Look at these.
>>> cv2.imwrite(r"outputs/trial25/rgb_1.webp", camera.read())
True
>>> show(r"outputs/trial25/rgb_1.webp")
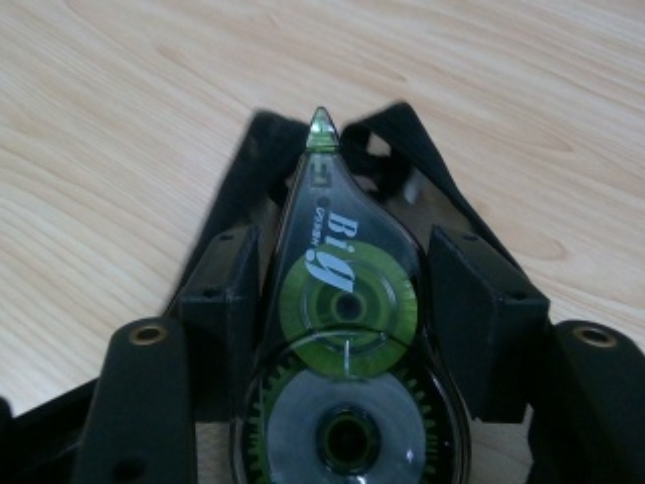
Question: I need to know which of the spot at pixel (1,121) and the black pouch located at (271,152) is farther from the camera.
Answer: The spot at pixel (1,121)

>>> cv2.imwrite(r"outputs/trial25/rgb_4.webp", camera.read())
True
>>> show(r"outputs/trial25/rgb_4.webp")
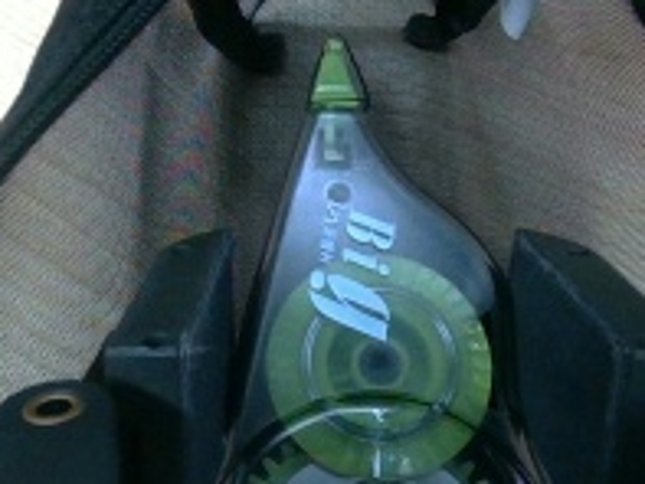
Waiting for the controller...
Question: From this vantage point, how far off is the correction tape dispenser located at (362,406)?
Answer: 8.1 cm

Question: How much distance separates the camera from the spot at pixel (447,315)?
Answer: 8.5 cm

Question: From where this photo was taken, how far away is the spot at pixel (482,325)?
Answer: 8.6 cm

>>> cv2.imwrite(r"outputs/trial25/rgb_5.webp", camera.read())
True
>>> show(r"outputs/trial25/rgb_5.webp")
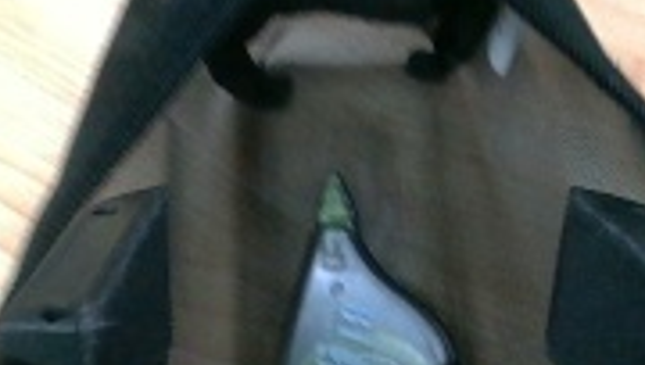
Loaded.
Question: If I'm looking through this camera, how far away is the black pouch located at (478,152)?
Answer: 18.7 cm

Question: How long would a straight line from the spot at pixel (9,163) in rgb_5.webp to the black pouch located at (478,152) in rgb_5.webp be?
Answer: 11.5 cm

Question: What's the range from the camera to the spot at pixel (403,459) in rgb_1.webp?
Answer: 7.6 cm

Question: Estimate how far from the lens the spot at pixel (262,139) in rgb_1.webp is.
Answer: 15.6 cm

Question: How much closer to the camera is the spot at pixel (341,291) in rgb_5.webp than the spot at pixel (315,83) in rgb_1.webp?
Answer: 9.6 cm

